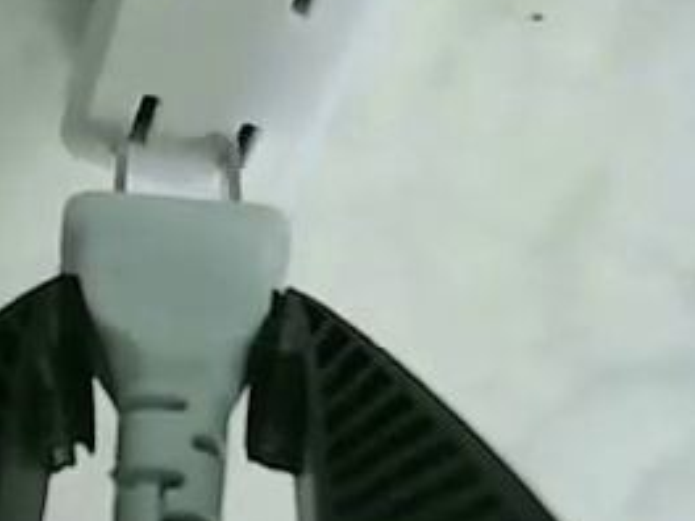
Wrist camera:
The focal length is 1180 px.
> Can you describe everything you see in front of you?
My two black, ribbed fingers are holding a pale grey electrical plug with its two metal prongs pointing away from me. Just ahead of the prongs is a white block with dark slots in it. The background is a plain, whitish surface with a small dark speck on it.
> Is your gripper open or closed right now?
It is closed on the object between its fingers.
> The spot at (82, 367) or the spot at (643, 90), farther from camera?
That would be the spot at (643, 90).
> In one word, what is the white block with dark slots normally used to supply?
Electricity
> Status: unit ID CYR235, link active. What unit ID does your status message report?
The unit ID is CYR235.
